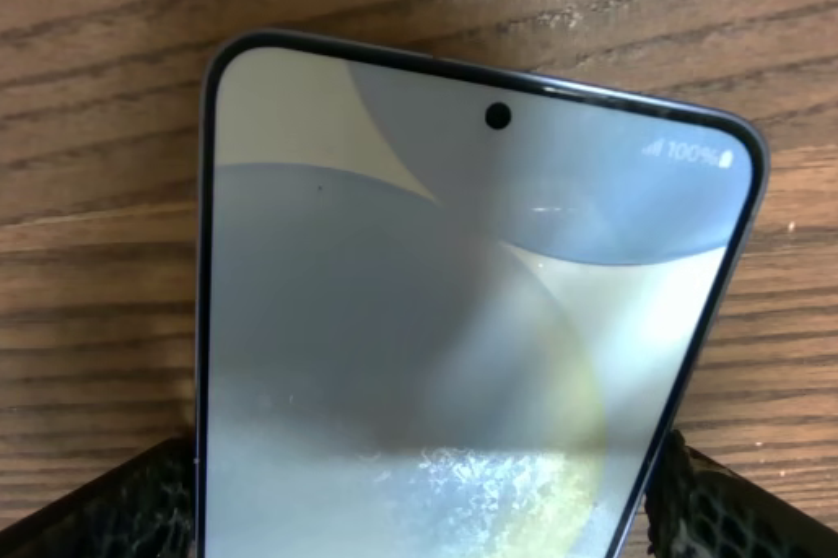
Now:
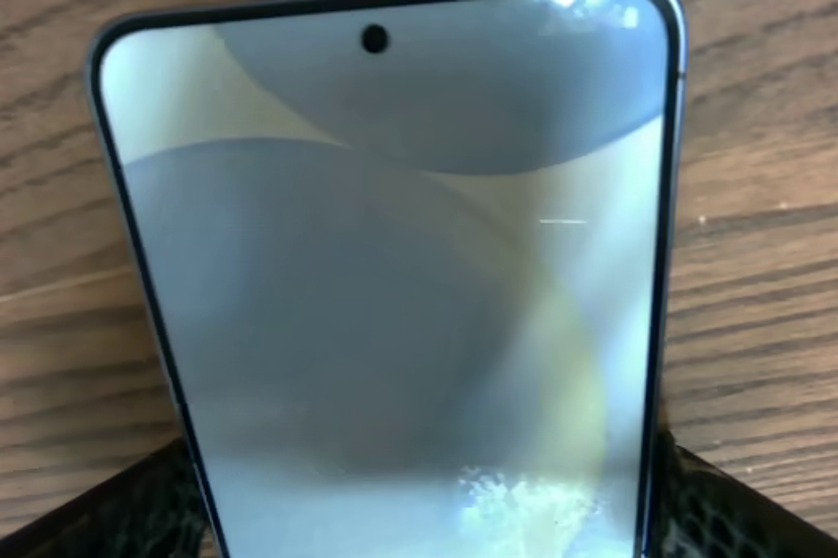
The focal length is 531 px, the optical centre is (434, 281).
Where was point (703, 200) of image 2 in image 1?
[796, 208]
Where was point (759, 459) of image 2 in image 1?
[793, 464]
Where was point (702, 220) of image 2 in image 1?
[791, 227]
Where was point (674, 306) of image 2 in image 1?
[748, 308]
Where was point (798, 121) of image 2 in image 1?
out of view
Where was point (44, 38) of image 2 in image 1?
out of view
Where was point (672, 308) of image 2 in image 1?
[746, 309]
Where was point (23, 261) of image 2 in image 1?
[97, 180]
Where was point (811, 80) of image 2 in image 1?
out of view
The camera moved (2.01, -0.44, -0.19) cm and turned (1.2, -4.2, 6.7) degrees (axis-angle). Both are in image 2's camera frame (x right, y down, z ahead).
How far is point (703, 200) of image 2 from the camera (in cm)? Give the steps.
Match in image 1: (796, 208)
Lens distortion: small
With the camera's turn undone = (796, 208) rotated by (-1.2, 4.2, -6.7) degrees = (843, 169)
Disparity in x = 843 − 703 = 140 px
Pixels from centre = 843 − 434 = 409 px
Depth = (focal length × move right − pixels from centre × move ahead) ÷ disparity = (531 × 2.01 − 409 × (-0.19)) ÷ 140 = (1067.31 − (-77.71)) ÷ 140 = 1145.02 ÷ 140 = 8.2 cm
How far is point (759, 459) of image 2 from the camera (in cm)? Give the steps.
Match in image 1: (793, 464)
Lens distortion: small
With the camera's turn undone = (793, 464) rotated by (-1.2, 4.2, -6.7) degrees = (877, 439)
Disparity in x = 877 − 759 = 118 px
Pixels from centre = 877 − 434 = 443 px
Depth = (focal length × move right − pixels from centre × move ahead) ÷ disparity = (531 × 2.01 − 443 × (-0.19)) ÷ 118 = (1067.31 − (-84.17)) ÷ 118 = 1151.48 ÷ 118 = 9.8 cm
